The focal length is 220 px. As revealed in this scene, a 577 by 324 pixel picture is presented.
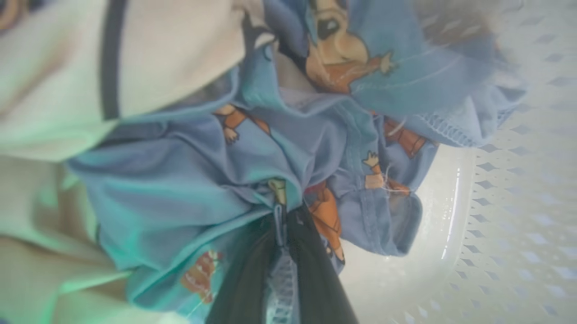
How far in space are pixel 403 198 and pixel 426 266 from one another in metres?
0.084

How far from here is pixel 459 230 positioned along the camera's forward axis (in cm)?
15.0

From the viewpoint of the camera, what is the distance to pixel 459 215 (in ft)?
0.483

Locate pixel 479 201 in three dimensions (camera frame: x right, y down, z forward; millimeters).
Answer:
(124, 19, 140)

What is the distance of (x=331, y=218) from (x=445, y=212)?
0.099m

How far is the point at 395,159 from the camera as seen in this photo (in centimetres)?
11.0

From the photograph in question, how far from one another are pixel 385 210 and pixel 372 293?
0.298ft

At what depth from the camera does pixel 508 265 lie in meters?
0.128

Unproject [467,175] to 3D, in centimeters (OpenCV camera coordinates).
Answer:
(11.7, 0.1, 14.1)

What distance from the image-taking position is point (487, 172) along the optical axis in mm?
134

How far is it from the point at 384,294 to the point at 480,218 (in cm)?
8.3

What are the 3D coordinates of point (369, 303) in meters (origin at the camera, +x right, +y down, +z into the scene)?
(0.058, 0.095, 0.156)

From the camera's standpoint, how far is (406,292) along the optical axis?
158 mm

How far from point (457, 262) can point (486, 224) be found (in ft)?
0.115

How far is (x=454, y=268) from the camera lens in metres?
0.155

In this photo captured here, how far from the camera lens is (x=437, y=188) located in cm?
14.5

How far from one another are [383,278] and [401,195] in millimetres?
80

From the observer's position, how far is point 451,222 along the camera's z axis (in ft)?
0.489
